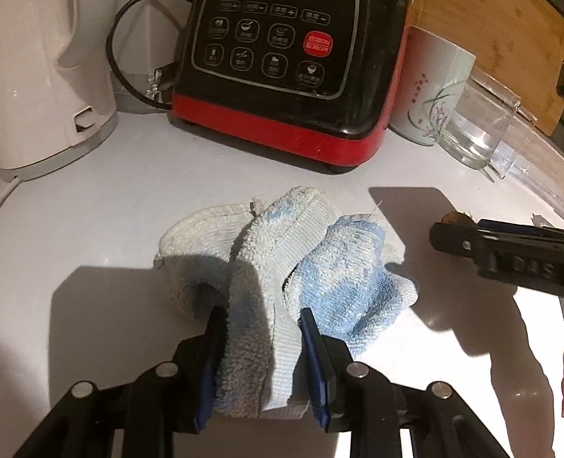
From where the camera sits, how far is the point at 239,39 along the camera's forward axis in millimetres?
172

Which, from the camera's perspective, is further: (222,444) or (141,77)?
(141,77)

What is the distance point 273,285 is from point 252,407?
0.043m

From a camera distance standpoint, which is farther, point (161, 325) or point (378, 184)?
point (378, 184)

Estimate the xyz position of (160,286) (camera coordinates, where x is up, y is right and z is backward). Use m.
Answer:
(-0.029, -0.063, -0.136)

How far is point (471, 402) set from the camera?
0.114 m

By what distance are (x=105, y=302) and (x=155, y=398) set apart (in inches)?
3.53

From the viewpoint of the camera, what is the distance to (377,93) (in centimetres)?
18.1

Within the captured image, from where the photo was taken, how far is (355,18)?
145mm

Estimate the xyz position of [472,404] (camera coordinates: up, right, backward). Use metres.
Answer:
(-0.098, 0.115, -0.113)

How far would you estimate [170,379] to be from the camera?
63 millimetres

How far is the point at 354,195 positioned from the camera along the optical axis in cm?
21.2

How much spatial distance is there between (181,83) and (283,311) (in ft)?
0.697

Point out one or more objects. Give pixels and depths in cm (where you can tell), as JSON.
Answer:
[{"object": "white kettle", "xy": [32, 68]}, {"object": "white countertop", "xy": [82, 229], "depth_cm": 15.0}, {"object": "scrap", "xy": [455, 220]}, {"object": "wooden board", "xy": [494, 22]}]

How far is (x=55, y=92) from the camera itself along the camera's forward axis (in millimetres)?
143

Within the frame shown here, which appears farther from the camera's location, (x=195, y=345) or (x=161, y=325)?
(x=161, y=325)

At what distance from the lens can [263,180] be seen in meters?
0.206

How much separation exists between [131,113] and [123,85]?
0.044 m
